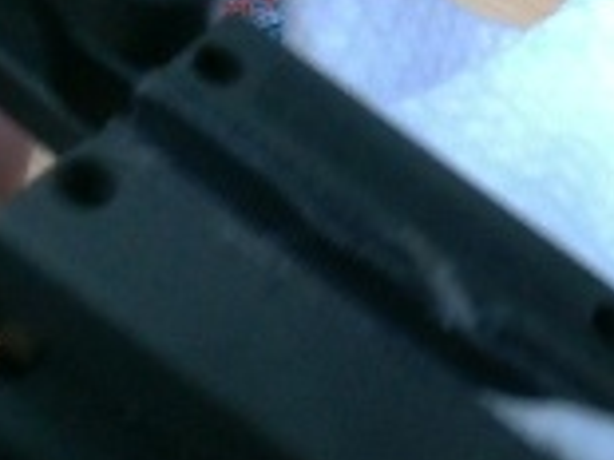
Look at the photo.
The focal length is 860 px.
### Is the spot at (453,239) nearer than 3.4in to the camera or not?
yes

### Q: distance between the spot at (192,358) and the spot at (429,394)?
0.4in

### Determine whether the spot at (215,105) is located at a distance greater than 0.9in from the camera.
yes

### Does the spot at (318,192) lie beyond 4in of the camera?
no

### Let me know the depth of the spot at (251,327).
1.5in

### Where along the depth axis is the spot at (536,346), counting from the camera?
1.8in

